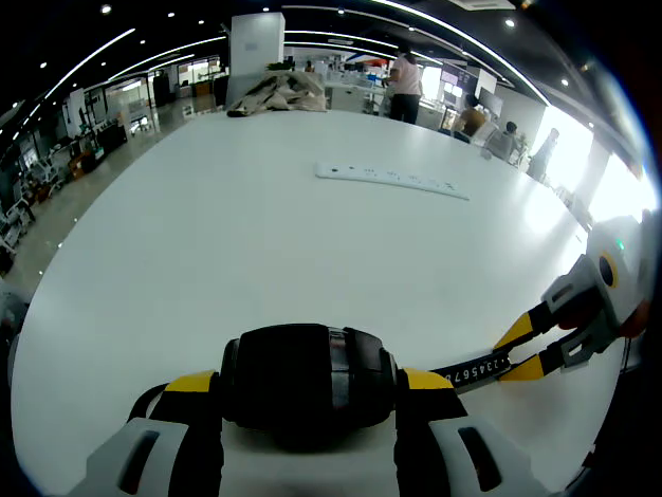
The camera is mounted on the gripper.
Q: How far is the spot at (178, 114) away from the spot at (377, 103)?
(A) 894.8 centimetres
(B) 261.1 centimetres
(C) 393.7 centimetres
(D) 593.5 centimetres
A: (C)
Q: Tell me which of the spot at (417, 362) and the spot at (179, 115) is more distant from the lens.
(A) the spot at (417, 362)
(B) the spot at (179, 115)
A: (B)
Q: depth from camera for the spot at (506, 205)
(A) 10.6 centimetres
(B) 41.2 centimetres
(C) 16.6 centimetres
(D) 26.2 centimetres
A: (B)
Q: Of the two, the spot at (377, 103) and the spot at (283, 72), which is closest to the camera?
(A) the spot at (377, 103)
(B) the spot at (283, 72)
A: (B)
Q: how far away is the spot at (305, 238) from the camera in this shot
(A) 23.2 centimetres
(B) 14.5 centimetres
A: (A)
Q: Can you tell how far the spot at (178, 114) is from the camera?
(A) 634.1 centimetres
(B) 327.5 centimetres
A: (B)
